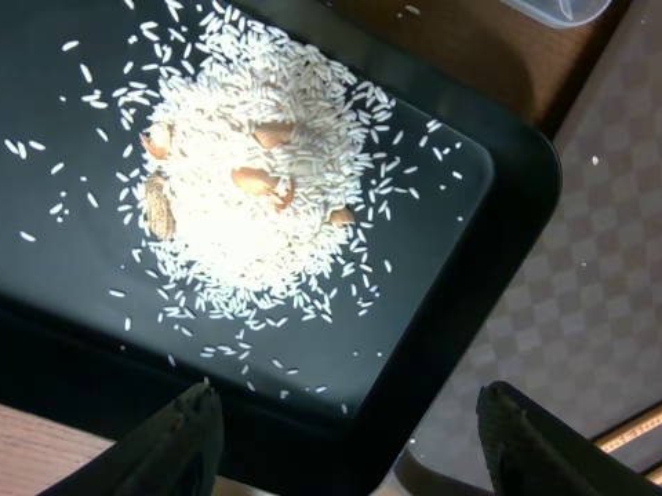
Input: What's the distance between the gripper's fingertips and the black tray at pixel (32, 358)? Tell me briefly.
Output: 168 mm in a straight line.
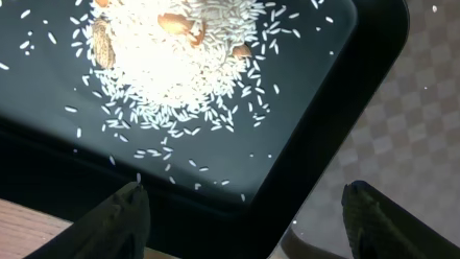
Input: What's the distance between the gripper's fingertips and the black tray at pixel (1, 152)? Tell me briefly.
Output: 171 mm in a straight line.
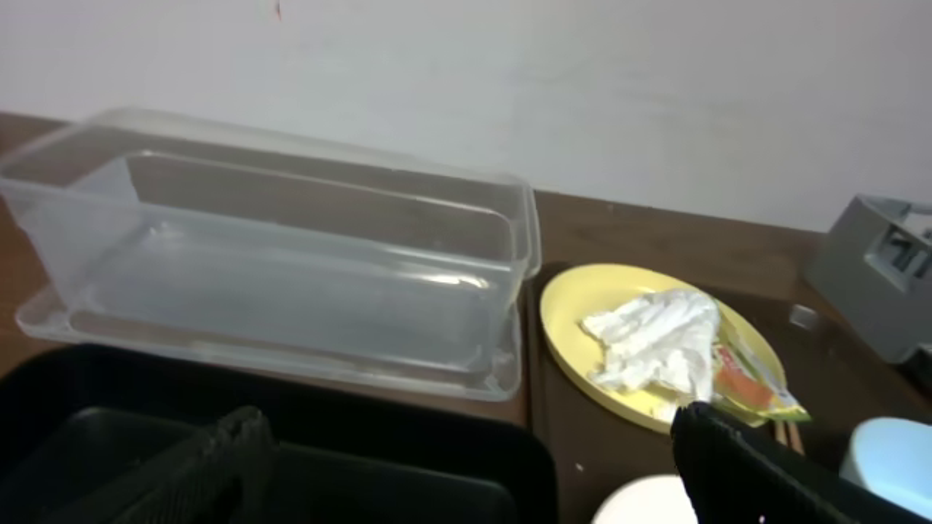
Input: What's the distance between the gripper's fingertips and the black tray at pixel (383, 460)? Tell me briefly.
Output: 187 mm in a straight line.
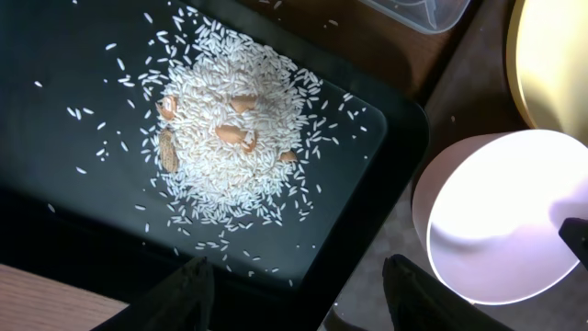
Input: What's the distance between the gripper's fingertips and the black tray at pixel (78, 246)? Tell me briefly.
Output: 176 mm in a straight line.
